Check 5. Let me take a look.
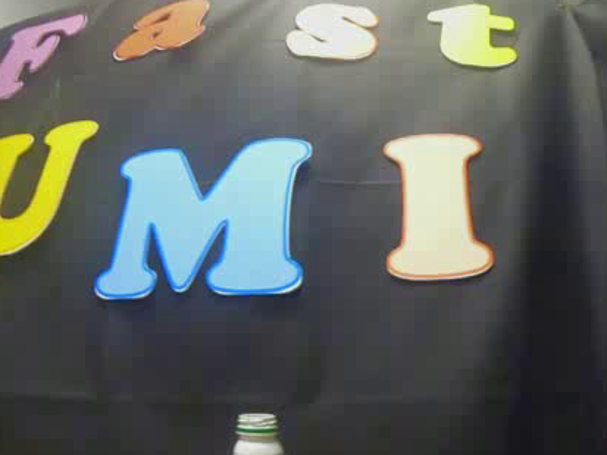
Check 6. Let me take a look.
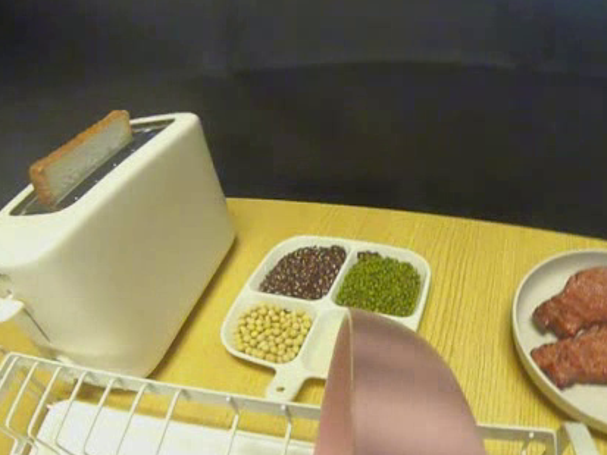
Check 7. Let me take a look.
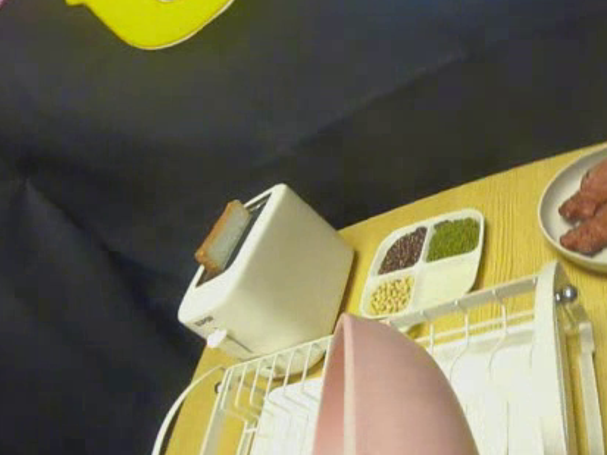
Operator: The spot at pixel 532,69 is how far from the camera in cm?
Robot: 56.5 centimeters
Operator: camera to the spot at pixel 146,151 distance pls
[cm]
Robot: 85.0 centimeters
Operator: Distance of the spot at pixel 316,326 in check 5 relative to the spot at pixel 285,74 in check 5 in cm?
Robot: 60.1 centimeters
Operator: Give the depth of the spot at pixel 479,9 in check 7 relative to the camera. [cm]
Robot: 54.3 centimeters
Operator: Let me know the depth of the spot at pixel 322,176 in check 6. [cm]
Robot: 59.1 centimeters
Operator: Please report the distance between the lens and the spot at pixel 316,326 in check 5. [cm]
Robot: 71.3 centimeters
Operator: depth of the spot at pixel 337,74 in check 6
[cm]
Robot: 51.2 centimeters
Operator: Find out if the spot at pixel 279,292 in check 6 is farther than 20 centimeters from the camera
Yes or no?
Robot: Yes
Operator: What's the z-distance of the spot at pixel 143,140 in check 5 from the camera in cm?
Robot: 91.9 centimeters
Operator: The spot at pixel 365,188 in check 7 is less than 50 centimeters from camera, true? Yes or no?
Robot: No
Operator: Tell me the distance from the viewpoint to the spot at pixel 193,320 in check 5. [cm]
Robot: 73.3 centimeters
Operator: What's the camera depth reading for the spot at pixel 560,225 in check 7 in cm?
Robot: 44.9 centimeters
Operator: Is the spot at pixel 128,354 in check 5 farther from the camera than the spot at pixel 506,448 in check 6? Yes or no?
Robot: Yes
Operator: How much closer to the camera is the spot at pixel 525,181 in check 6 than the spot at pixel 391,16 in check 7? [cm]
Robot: 8.4 centimeters
